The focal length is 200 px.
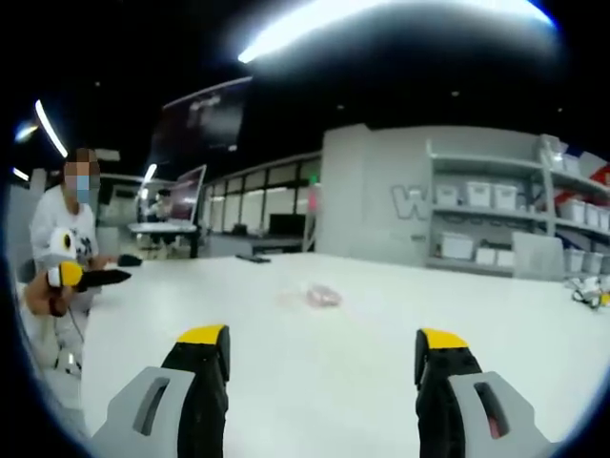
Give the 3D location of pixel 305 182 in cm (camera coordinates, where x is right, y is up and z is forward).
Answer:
(-26.7, 119.8, 421.7)

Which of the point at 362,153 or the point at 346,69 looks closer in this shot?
the point at 346,69

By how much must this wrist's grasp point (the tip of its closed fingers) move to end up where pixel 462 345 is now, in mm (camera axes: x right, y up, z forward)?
(64, 0, -54)

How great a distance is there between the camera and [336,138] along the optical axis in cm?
307.1

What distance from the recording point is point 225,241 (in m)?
2.551

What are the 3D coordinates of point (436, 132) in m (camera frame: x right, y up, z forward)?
(1.768, 1.595, 2.340)

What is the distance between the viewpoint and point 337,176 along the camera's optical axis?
304.8 cm

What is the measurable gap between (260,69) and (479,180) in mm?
3188

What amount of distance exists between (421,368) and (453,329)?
302 mm

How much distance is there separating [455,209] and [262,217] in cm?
408.8

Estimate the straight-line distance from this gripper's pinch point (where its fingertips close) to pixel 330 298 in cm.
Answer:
28.9

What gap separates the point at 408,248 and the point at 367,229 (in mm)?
655

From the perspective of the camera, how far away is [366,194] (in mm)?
2893

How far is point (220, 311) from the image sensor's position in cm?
31.9

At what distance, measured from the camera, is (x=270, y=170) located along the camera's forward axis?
4.708m

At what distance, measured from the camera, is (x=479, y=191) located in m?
1.525

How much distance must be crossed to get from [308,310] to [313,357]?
157 mm

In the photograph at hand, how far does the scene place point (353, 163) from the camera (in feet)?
9.631

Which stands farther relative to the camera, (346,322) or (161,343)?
(346,322)

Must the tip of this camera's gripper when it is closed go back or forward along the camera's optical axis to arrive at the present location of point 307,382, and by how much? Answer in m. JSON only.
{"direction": "forward", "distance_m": 0.048}

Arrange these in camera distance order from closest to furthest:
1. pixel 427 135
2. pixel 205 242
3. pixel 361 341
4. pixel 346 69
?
pixel 361 341
pixel 346 69
pixel 427 135
pixel 205 242

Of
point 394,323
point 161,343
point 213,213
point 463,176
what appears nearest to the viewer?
point 161,343

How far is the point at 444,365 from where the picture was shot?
62mm

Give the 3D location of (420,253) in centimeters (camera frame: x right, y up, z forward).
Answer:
(139.4, -19.9, 248.8)

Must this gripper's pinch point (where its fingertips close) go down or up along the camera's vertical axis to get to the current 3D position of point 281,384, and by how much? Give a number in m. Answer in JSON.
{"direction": "down", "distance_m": 0.096}

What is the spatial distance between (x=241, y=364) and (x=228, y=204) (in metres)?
5.702
